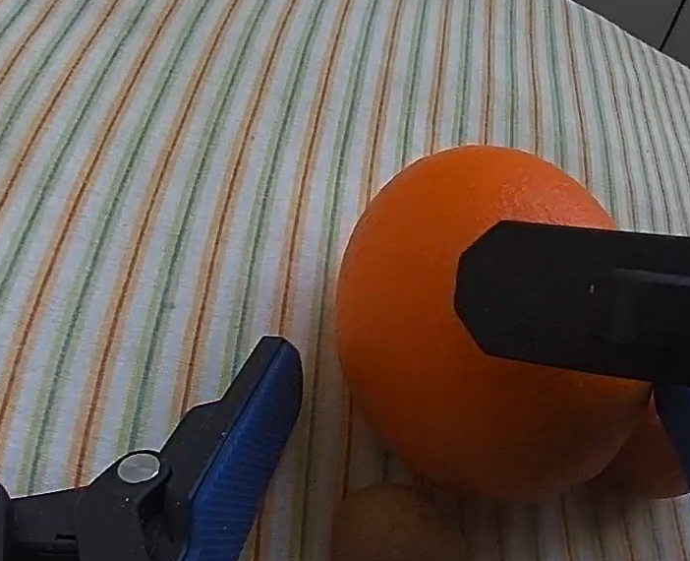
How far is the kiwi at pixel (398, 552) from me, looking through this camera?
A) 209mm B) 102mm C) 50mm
B
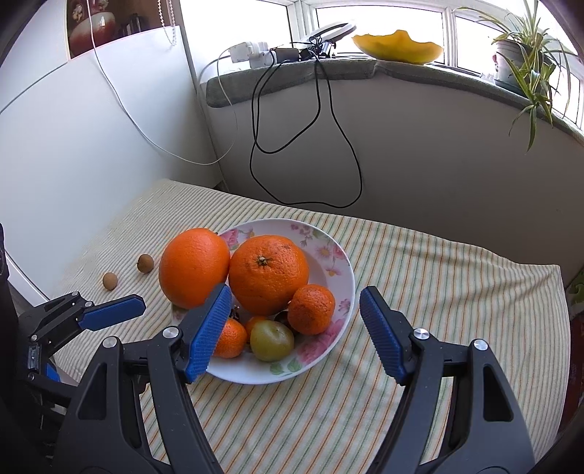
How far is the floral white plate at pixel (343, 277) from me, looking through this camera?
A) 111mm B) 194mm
B
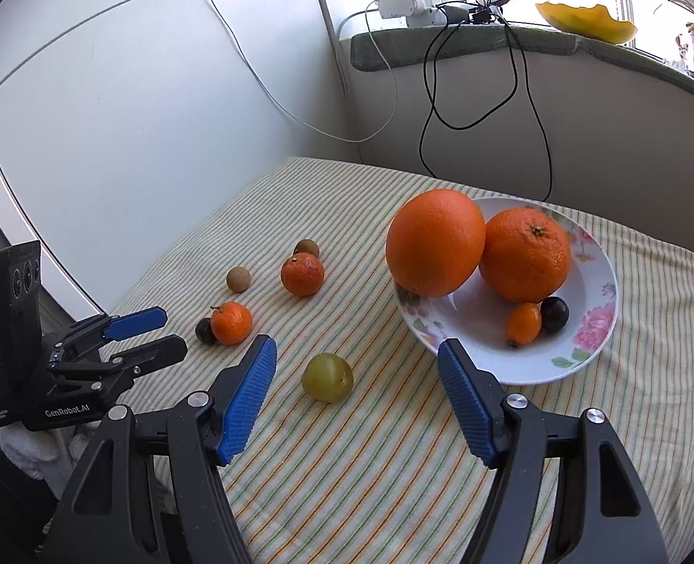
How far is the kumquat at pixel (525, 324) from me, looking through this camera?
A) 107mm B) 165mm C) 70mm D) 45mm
B
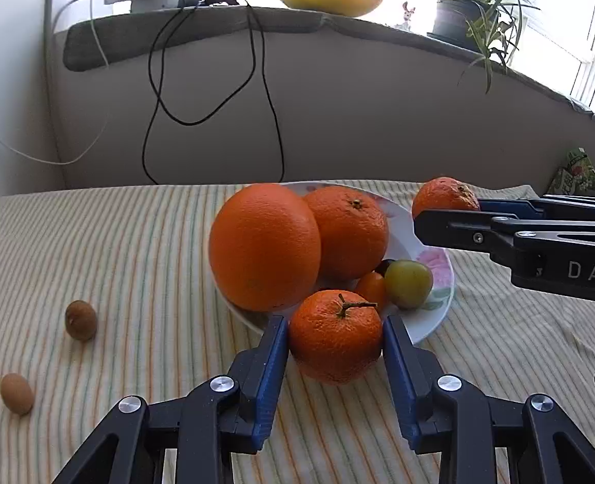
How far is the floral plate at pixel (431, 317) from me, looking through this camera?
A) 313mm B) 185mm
B
